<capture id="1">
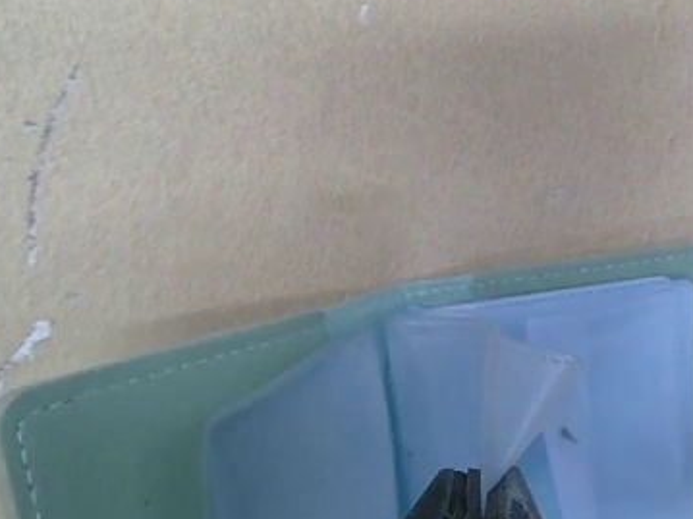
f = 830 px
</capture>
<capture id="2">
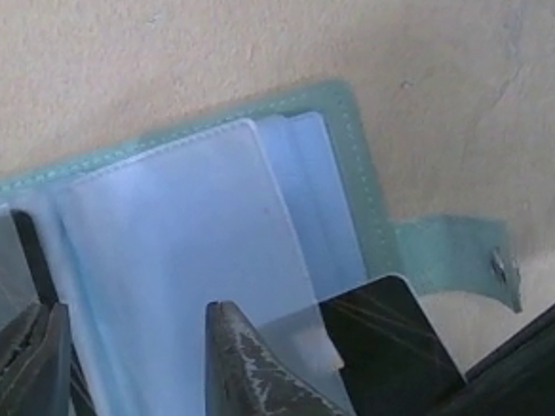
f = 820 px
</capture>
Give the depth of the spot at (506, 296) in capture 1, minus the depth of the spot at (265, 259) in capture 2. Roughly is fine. -3 centimeters
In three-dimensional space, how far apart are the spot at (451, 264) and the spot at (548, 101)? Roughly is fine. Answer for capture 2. 5 centimeters
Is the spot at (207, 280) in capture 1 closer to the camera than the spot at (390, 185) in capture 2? yes
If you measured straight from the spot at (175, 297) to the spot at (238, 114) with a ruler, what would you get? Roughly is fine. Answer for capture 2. 5 centimeters
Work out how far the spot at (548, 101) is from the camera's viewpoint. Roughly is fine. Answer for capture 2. 24 centimeters
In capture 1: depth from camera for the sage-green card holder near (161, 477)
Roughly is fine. 17 centimeters
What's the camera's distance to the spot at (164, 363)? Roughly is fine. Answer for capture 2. 21 centimeters
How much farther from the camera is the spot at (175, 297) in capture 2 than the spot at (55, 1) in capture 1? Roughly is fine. 5 centimeters
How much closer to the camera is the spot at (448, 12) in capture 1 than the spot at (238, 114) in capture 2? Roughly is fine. 4 centimeters
